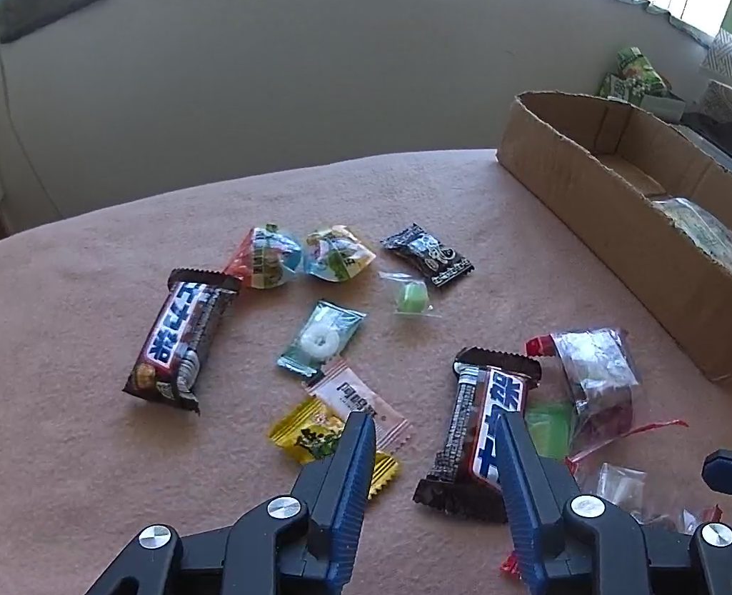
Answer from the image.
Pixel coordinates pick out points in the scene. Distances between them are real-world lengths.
Prompt: How far do you reckon the spot at (725, 74) is from the spot at (158, 118)?
Response: 1.345m

Prompt: How far do you reckon the spot at (561, 207) is from the spot at (156, 423)?
Response: 0.282m

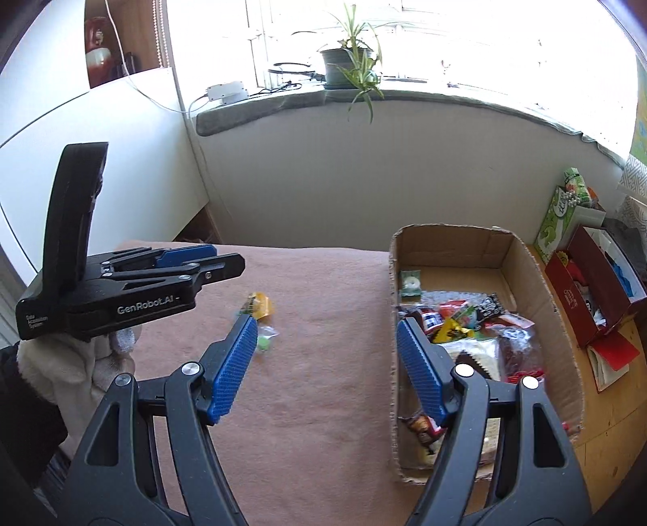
Prompt: How far do you reckon the spot at (276, 51) is from the spot at (528, 217)?
Response: 1.417m

Prompt: How far do you reckon the spot at (187, 211) is from the spot at (241, 108)?
Response: 0.377m

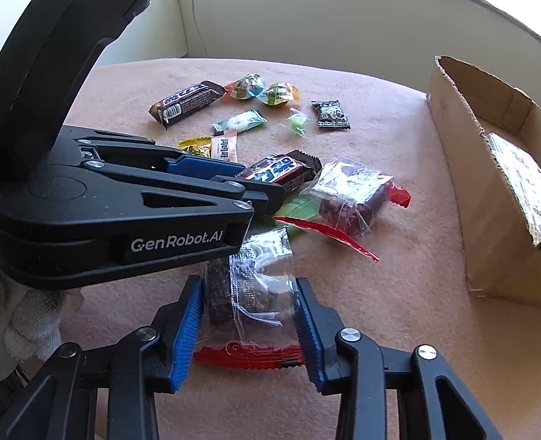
Prompt: How far do you reckon the spot at (252, 68) is from the spot at (428, 51)?
Response: 0.519m

Prompt: How far do you reckon the spot at (265, 188) is from the spot at (245, 217)?
Response: 0.055m

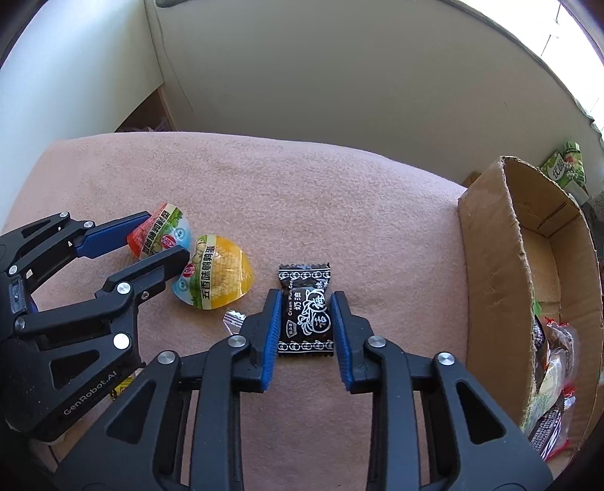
Prompt: How far do you reckon the spot at (375, 297) is from the spot at (288, 127)?
Response: 0.573m

Prompt: How far do you reckon the spot at (477, 360) is from the spot at (491, 161)?
Response: 0.674m

